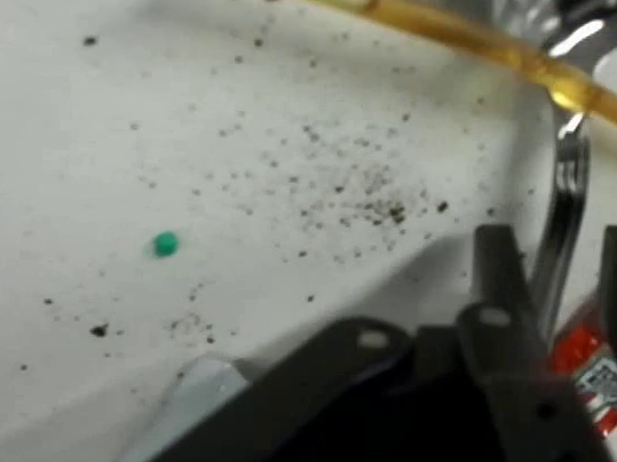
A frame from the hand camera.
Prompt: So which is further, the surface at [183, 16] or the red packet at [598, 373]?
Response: the red packet at [598, 373]

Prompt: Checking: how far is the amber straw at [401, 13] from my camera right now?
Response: around 14 centimeters

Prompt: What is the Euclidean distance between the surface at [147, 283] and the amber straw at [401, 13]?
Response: around 7 centimeters

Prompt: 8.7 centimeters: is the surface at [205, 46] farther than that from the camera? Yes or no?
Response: yes

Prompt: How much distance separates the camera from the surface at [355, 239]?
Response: around 17 centimeters

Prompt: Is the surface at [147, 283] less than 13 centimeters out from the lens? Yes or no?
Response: no

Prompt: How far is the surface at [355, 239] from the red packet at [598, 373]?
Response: around 7 centimeters

